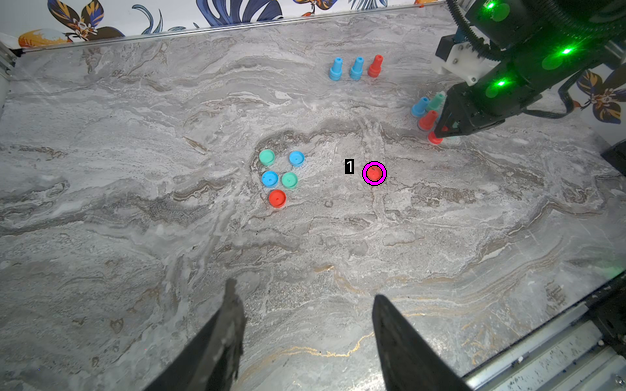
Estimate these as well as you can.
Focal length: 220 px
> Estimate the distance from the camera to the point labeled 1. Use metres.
Depth: 0.378 metres.
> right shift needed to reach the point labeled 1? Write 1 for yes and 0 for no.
1
